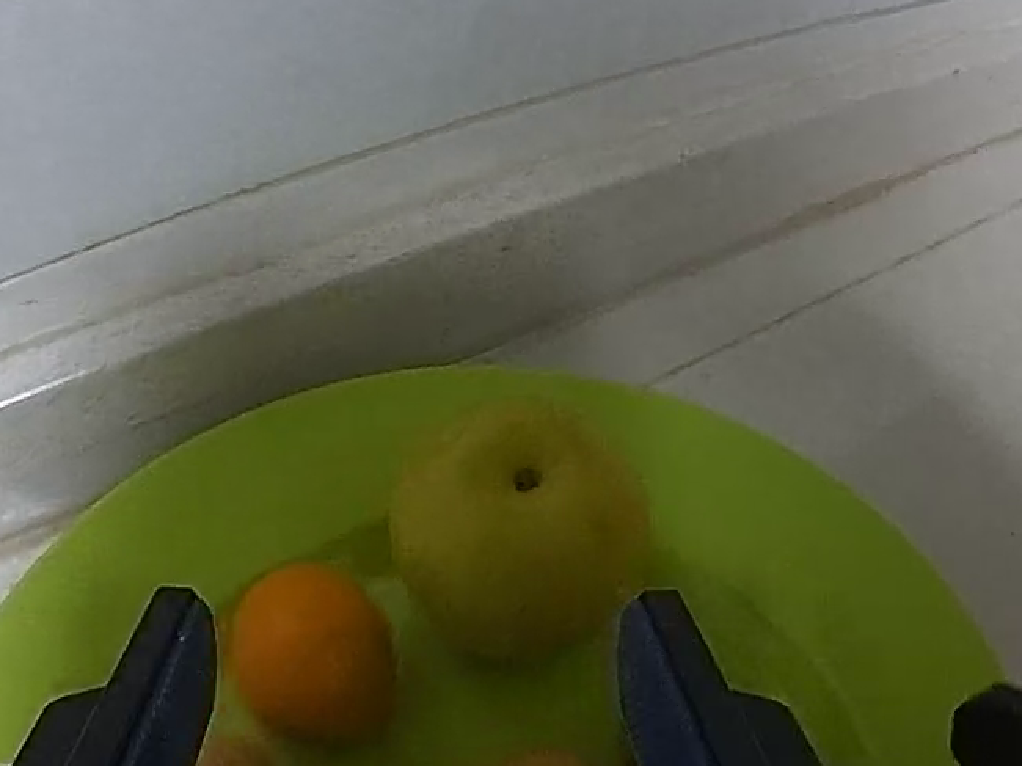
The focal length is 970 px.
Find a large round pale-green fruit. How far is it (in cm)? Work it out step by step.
Pixel: (518, 515)
Edges: (447, 429), (595, 630)
Size in the image = √((595 - 447)² + (630 - 429)²) = 250 px
Physical size ≈ 4.6 cm
Depth = focal length · physical size / size in the image = 970 · 4.6 / 250 = 17.8 cm
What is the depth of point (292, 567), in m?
0.18
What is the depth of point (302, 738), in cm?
17.3
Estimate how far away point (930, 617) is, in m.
0.18
